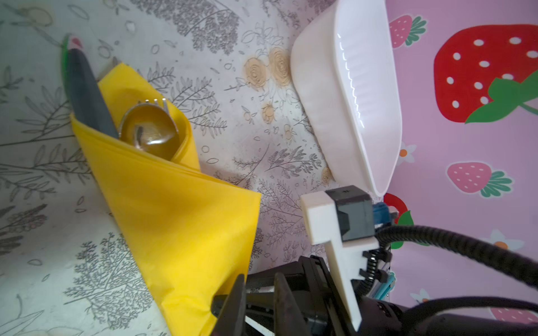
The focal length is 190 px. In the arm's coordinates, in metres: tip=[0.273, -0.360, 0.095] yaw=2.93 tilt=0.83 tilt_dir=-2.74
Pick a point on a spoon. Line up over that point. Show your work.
Spoon: at (148, 128)
Spot straight below the gripper: (203, 248)
Offset right in the picture ≈ -0.034 m
Offset up in the picture ≈ 0.079 m
Picture right, in the arm's axes = (cos(yaw), sin(yaw)) = (cos(2.93), sin(2.93)) = (-0.978, 0.210)
Picture up, in the arm's axes = (-sin(yaw), cos(yaw)) = (-0.210, -0.978)
Move = offset right · picture right + offset up · picture up = -0.034 · (-0.978, 0.210) + 0.079 · (-0.210, -0.978) = (0.017, -0.084) m
Target = tip + move = (0.273, -0.360) + (0.017, -0.084) = (0.290, -0.444) m
Length of the move = √(0.017² + (-0.084)²) = 0.086 m
Lined up before the move (within 0.02 m)? 0.086 ≥ 0.02, so no
